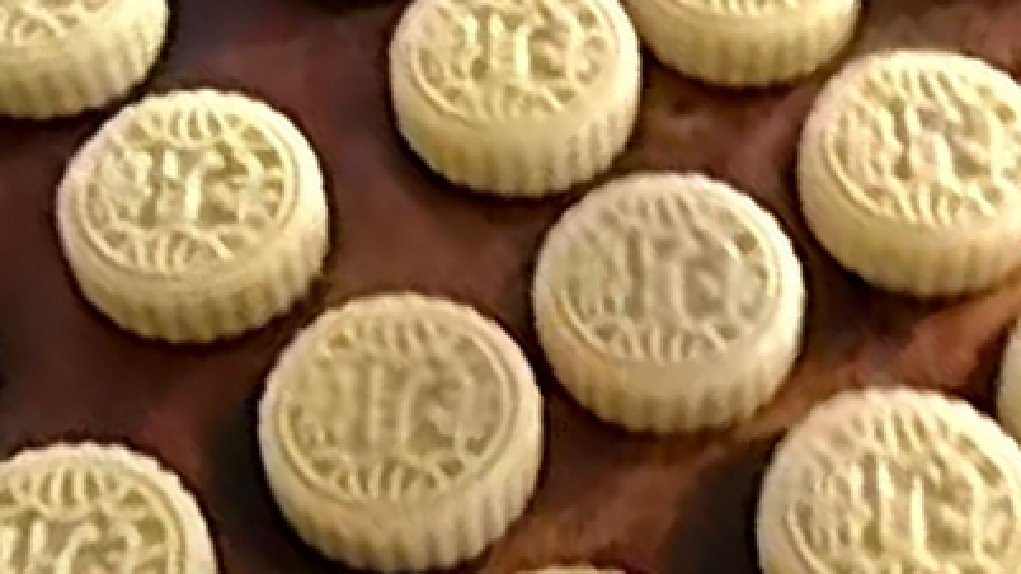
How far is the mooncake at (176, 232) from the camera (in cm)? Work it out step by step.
Opposite edges: (55, 217), (329, 217)
Real size: about 7.7 cm
Apparent size = 329 - 55 = 274 px
Focal length: about 2010 px
Distance from the camera = focal length * real size / apparent size = 2010 * 7.7 / 274 = 56.5 cm
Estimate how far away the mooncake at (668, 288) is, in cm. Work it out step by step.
Opposite edges: (530, 304), (807, 304)
Real size: about 7.5 cm
Apparent size = 807 - 530 = 277 px
Distance from the camera = focal length * real size / apparent size = 2010 * 7.5 / 277 = 54.4 cm
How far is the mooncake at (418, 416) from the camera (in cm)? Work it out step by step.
Opposite edges: (257, 433), (544, 433)
Real size: about 7.5 cm
Apparent size = 544 - 257 = 287 px
Distance from the camera = focal length * real size / apparent size = 2010 * 7.5 / 287 = 52.5 cm
